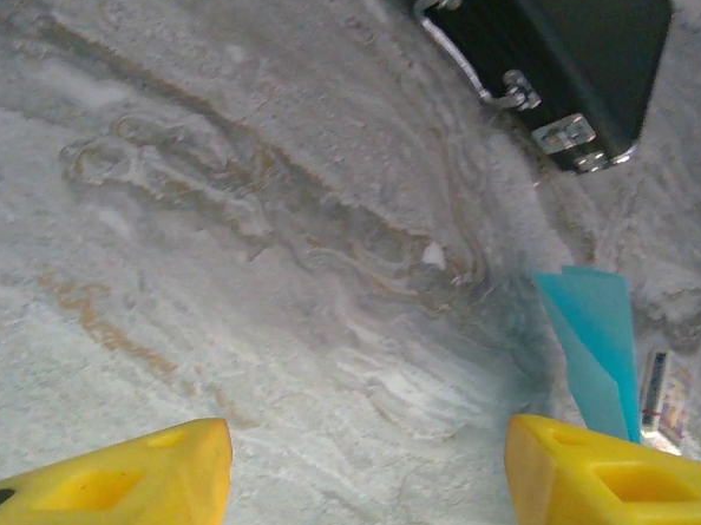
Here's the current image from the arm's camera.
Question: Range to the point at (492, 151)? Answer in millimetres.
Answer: Depth: 371 mm.

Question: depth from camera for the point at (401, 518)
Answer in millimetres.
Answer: I'd estimate 292 mm.

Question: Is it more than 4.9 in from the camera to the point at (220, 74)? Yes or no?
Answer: Yes.

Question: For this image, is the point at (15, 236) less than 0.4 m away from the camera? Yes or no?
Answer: Yes.

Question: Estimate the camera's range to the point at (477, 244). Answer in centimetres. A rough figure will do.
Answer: 35 cm or so.

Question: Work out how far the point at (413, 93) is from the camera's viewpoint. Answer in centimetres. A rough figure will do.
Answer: I'd estimate 33 cm.

